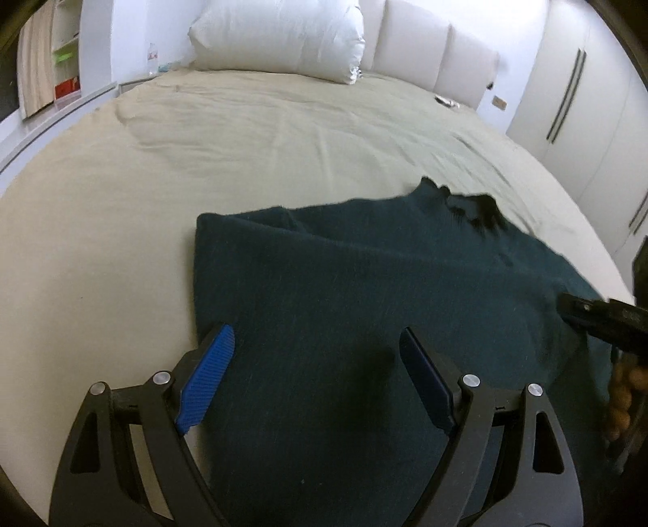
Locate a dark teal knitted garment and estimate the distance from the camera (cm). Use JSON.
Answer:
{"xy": [364, 292], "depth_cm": 15.0}

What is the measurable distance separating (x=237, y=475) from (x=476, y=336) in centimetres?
16.5

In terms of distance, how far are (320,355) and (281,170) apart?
0.192 metres

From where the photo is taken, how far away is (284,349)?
0.123 metres

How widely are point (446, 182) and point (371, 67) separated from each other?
1.391 m

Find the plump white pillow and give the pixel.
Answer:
(280,36)

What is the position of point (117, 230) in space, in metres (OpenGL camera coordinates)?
(-0.163, 0.029, -0.157)

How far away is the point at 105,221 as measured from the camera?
158 mm

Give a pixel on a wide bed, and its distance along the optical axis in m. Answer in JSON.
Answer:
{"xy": [251, 134], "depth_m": 0.289}

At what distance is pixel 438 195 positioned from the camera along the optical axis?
248 mm

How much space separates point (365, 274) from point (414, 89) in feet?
4.699

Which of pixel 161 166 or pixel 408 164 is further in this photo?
pixel 408 164

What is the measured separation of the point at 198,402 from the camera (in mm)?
69

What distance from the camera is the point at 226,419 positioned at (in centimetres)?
9.5

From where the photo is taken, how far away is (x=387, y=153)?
0.332 meters

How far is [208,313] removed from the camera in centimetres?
12.6

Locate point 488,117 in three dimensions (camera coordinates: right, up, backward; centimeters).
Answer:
(147.5, 129.1, -155.0)

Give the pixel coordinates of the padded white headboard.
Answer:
(429, 53)

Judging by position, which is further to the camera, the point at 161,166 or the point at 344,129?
the point at 344,129

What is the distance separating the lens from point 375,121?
1.413 ft

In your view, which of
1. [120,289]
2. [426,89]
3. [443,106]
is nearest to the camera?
[120,289]
